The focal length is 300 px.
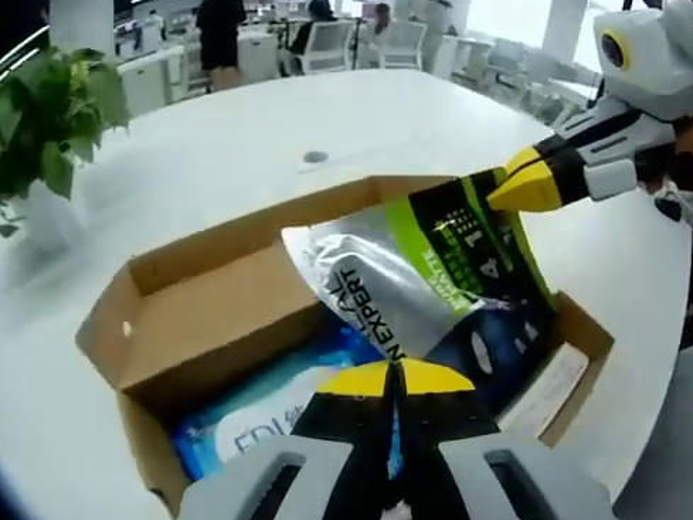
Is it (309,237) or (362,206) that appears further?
(362,206)

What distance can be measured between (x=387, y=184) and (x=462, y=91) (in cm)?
77.0

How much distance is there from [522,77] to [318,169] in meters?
4.571

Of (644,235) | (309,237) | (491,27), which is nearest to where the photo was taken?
(309,237)

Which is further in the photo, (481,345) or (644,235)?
(644,235)

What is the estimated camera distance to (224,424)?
6.68 inches

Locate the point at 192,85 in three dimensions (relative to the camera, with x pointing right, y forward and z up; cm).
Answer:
(-156.5, 223.5, 157.3)

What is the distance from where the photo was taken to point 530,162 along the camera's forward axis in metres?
0.155

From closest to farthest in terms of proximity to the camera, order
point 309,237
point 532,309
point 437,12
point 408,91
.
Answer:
point 309,237 < point 532,309 < point 408,91 < point 437,12

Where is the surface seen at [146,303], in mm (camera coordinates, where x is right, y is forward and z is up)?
(-197, 243, -47)

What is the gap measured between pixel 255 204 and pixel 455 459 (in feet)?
1.256

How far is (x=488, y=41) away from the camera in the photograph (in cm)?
345.6

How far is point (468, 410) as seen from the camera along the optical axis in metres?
0.073

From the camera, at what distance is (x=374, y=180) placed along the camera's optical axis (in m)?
0.345

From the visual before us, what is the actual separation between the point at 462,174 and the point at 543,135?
414mm

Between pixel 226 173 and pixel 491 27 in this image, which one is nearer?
pixel 226 173

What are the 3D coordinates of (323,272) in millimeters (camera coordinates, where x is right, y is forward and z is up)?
(-10, 133, -6)

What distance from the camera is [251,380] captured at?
186 millimetres

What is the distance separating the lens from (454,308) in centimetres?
14.8

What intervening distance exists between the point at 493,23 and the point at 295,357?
18.766ft

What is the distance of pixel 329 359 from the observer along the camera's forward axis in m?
0.195

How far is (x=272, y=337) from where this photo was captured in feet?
0.581

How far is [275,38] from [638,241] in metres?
3.153
